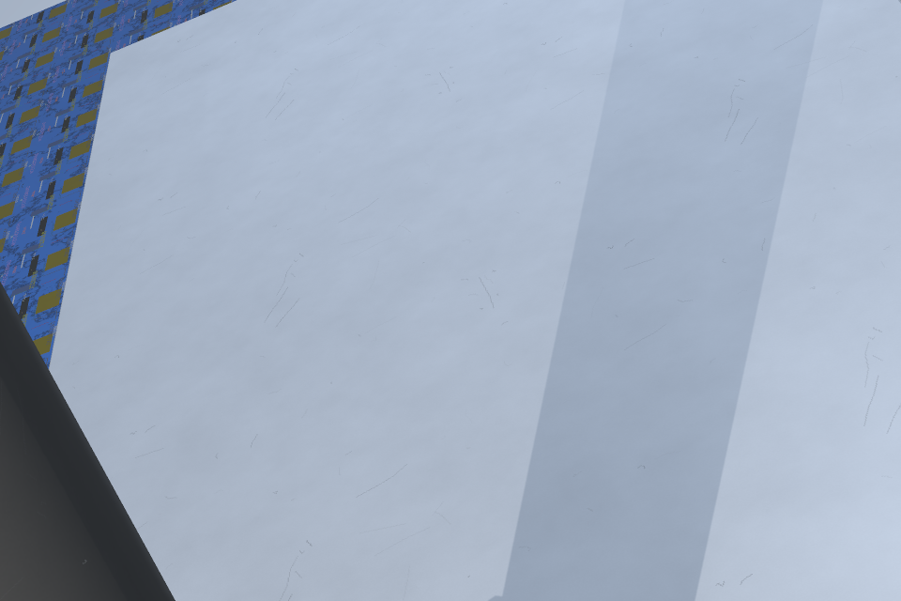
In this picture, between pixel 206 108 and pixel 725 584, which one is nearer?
pixel 725 584

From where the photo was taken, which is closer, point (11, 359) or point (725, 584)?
point (11, 359)

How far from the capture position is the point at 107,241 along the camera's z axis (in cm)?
137.5

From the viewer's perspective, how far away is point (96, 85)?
4.02 metres

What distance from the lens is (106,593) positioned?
0.43 metres

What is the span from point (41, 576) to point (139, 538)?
45 millimetres

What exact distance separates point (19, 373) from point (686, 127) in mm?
809

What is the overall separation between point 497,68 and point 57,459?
3.168 feet

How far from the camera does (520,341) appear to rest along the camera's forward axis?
41.25 inches

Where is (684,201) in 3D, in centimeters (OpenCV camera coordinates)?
(14.0, -5.9, 110.3)

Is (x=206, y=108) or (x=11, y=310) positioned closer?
(x=11, y=310)

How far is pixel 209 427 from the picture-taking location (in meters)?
1.10

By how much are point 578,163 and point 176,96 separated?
492mm

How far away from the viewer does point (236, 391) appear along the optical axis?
1.12 meters

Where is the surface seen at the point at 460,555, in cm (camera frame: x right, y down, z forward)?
(0.5, 12.6, 91.1)

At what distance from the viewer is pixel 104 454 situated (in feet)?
3.69

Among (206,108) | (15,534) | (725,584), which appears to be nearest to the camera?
(15,534)

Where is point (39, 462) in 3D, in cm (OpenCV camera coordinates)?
(-9.3, 3.7, 41.8)

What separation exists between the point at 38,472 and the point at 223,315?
0.79 m

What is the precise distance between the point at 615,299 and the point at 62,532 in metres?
0.65

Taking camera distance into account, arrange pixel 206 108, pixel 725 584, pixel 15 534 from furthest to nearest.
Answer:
pixel 206 108 → pixel 725 584 → pixel 15 534

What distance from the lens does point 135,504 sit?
1064mm

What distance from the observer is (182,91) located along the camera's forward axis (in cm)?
156.5
